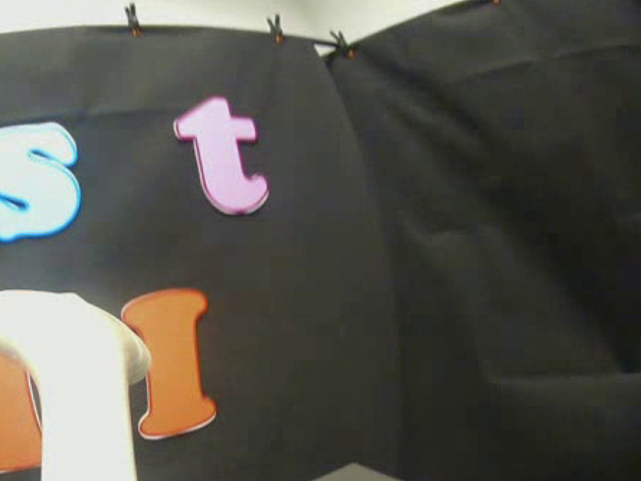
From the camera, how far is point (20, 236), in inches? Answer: 29.4 inches.
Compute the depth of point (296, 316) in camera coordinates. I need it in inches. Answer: 42.7 inches.
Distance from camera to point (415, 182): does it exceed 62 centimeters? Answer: Yep.
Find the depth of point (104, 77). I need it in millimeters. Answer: 962 millimeters.
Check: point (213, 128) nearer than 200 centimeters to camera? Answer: Yep.
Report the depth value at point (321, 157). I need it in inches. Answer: 50.1 inches.
